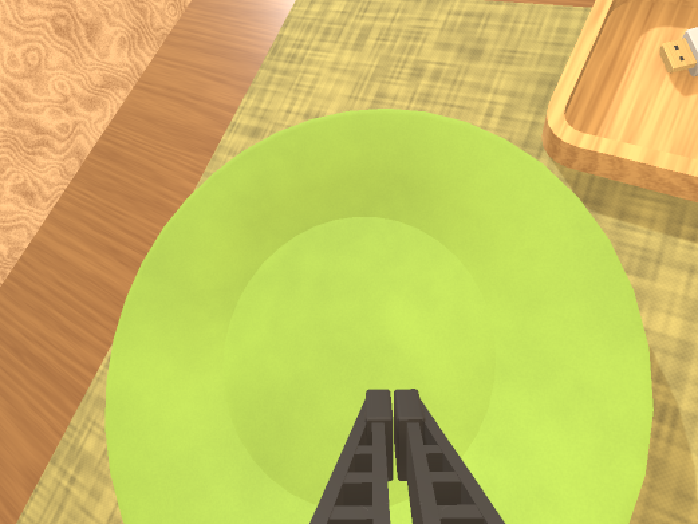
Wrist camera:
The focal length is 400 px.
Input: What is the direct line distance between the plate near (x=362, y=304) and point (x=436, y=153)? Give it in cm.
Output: 7.6 cm.
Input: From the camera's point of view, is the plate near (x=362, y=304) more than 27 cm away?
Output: No.
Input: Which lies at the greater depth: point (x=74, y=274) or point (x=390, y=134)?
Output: Point (x=74, y=274).
